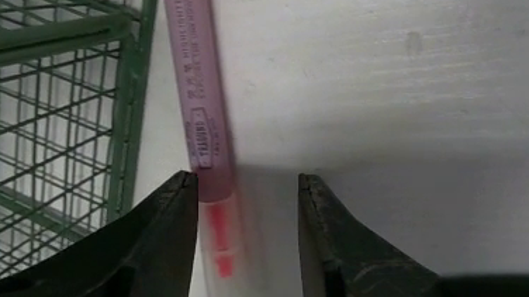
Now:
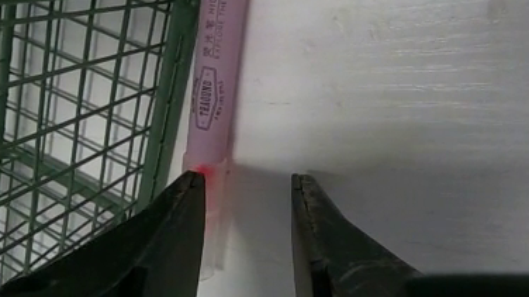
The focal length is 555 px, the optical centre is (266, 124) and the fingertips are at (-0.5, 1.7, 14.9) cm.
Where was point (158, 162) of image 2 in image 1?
[121, 197]
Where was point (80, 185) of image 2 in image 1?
[51, 221]
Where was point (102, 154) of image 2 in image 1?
[69, 191]
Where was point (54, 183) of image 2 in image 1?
[27, 221]
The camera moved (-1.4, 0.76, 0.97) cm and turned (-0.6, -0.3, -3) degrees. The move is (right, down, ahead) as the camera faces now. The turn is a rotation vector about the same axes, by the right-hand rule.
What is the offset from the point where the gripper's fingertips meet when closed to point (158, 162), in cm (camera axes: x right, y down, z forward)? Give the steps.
Match in image 1: (121, 197)
Lens distortion: small
Without the rotation = (121, 197) rotated by (0.6, 0.3, 3) degrees = (121, 183)
Parallax in x = 121 - 158 = -37 px
Pixels from centre = 121 - 266 = -145 px
Depth = (focal length × move right - pixels from centre × move ahead) / parallax = (555 × (-1.4) - (-145) × 0.97) / (-37) = (-777 - (-140.65)) / (-37) = -636.35 / (-37) = 17.2 cm
Right of the camera = (x - centre x) × depth / focal length = (158 - 266) × 17.2 / 555 = -3.3 cm
Down from the camera = (y - centre y) × depth / focal length = (162 - 124) × 17.2 / 555 = 1.2 cm
From the fingertips = (right, down, depth) - fingertips = (-3.3, 1.2, 17.2) - (-0.5, 1.7, 14.9) = (-2.8, -0.5, 2.3) cm
Between the fingers? no
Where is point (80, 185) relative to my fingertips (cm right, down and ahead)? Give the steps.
Match in image 1: (51, 221)
Lens distortion: small
Without the rotation = (51, 221) rotated by (0.6, 0.3, 3) degrees = (50, 204)
Parallax in x = 50 - 80 = -30 px
Pixels from centre = 50 - 266 = -216 px
Depth = (focal length × move right - pixels from centre × move ahead) / parallax = (555 × (-1.4) - (-216) × 0.97) / (-30) = (-777 - (-209.52)) / (-30) = -567.48 / (-30) = 18.9 cm
Right of the camera = (x - centre x) × depth / focal length = (80 - 266) × 18.9 / 555 = -6.3 cm
Down from the camera = (y - centre y) × depth / focal length = (185 - 124) × 18.9 / 555 = 2.1 cm
From the fingertips = (right, down, depth) - fingertips = (-6.3, 2.1, 18.9) - (-0.5, 1.7, 14.9) = (-5.8, 0.4, 4.0) cm
Between the fingers? no
